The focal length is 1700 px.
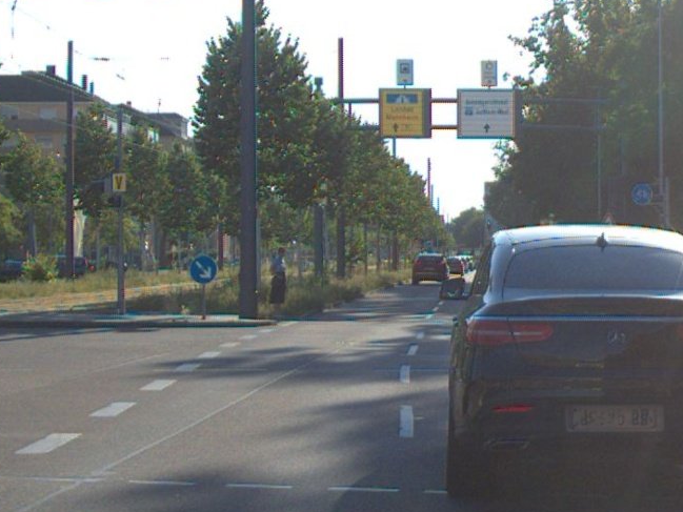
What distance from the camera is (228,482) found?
39.0 feet

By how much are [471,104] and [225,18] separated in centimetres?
1630

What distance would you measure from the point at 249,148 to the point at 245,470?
2819 centimetres

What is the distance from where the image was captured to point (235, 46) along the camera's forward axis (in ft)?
151

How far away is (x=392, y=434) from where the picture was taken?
14.9 metres

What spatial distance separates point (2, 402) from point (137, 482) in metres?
6.62

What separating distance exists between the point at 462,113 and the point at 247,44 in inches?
842

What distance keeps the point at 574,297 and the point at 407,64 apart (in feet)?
169

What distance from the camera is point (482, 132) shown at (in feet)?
199

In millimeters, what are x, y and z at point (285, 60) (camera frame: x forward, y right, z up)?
(45337, -1428, 4912)

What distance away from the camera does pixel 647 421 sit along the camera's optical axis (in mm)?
9726

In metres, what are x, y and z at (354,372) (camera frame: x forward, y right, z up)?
(22.11, 0.16, -1.44)

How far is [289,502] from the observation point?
35.8 ft

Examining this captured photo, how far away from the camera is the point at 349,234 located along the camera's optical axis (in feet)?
251

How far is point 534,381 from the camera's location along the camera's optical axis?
32.2 ft

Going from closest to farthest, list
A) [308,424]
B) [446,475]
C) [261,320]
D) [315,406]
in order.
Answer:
[446,475], [308,424], [315,406], [261,320]

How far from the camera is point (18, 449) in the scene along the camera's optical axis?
45.6ft

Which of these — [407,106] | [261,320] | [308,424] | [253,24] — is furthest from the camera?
[407,106]

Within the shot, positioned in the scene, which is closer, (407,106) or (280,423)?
(280,423)

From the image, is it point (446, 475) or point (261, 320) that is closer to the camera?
point (446, 475)

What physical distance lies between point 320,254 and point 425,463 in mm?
48763

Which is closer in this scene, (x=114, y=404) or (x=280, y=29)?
(x=114, y=404)

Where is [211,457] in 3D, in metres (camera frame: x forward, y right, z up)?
(13.24, -0.99, -1.48)
